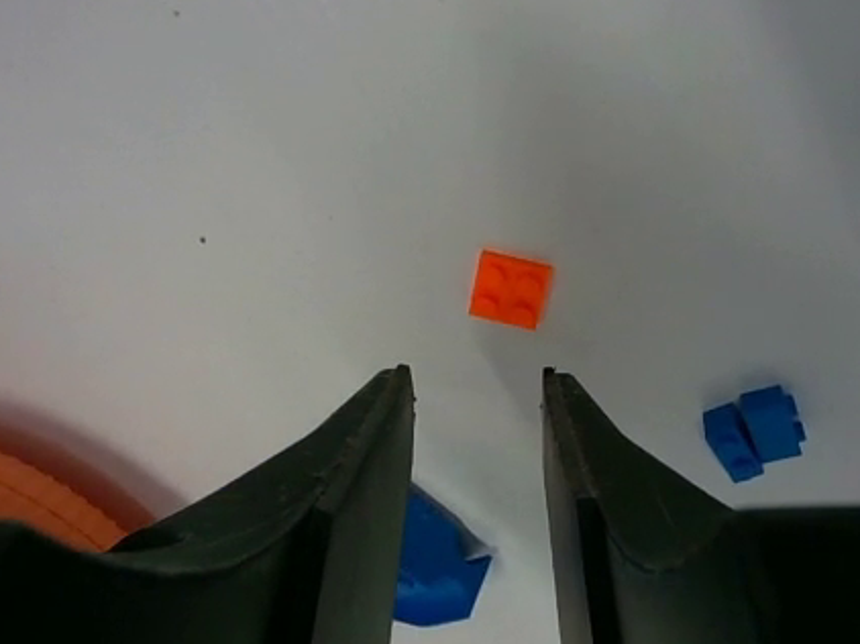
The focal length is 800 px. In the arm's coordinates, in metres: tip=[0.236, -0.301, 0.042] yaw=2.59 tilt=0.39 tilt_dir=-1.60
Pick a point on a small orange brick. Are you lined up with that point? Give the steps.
Small orange brick: pixel (510, 292)
Where the gripper would land: (509, 299)
Gap right in the picture: about -0.001 m
Gap up in the picture: about 0.001 m
Picture right, in the arm's axes = (cos(yaw), sin(yaw)) = (cos(2.59), sin(2.59)) = (-0.852, 0.524)
Picture up, in the arm's axes = (-sin(yaw), cos(yaw)) = (-0.524, -0.852)
Move = gap right * picture right + gap up * picture up = -0.001 * (-0.852, 0.524) + 0.001 * (-0.524, -0.852) = (0.000, -0.001) m
Target = tip + move = (0.236, -0.301) + (0.000, -0.001) = (0.236, -0.302) m
Length of the move = sqrt(0.000^2 + (-0.001)^2) = 0.001 m
Lined up (within 0.02 m)? 0.001 < 0.02, so yes
